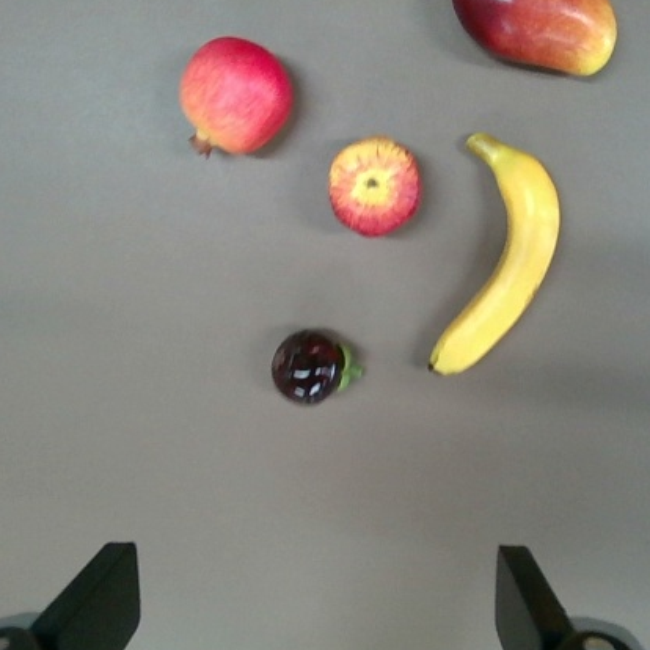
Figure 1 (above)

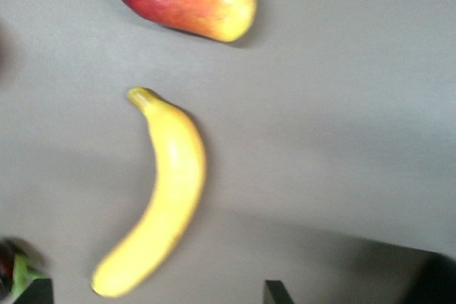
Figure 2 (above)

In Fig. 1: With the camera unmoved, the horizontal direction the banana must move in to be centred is left.
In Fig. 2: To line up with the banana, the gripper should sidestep left.
